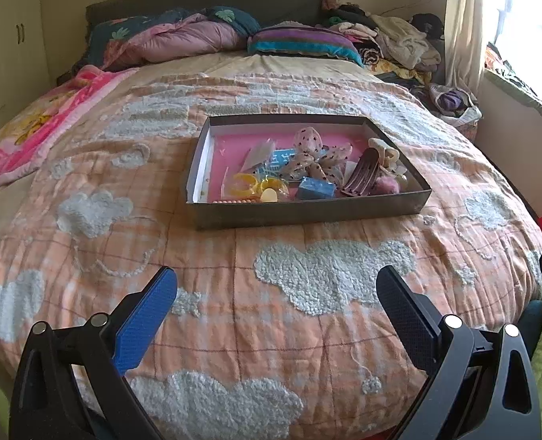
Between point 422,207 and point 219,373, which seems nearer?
point 219,373

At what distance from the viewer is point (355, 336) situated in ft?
0.641

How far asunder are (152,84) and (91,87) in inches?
11.29

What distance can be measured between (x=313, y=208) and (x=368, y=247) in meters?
0.079

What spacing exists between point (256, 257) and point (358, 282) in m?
0.107

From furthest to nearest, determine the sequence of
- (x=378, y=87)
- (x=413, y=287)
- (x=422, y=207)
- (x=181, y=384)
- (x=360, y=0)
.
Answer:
(x=360, y=0)
(x=378, y=87)
(x=422, y=207)
(x=413, y=287)
(x=181, y=384)

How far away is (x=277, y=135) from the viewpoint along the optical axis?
1.351 ft

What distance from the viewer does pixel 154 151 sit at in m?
0.362

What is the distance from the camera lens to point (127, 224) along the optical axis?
261 millimetres

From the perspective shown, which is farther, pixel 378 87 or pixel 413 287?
pixel 378 87

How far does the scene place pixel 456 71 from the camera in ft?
3.850

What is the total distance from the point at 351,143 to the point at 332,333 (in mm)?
329

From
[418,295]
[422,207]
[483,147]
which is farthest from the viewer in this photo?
[483,147]

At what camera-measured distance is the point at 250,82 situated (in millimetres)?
646

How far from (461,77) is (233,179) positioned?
1.958 m

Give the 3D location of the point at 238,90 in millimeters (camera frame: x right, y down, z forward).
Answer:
(-87, -341, 581)

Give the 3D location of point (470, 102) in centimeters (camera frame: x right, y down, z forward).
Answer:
(134.0, -75.8, 108.9)

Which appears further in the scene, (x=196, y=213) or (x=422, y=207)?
(x=422, y=207)

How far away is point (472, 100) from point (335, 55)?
1.089m

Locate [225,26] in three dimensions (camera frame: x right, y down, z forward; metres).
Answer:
(-0.252, -1.030, 0.996)

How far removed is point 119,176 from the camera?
327mm

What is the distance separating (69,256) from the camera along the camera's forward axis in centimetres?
22.6

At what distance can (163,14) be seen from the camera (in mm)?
912
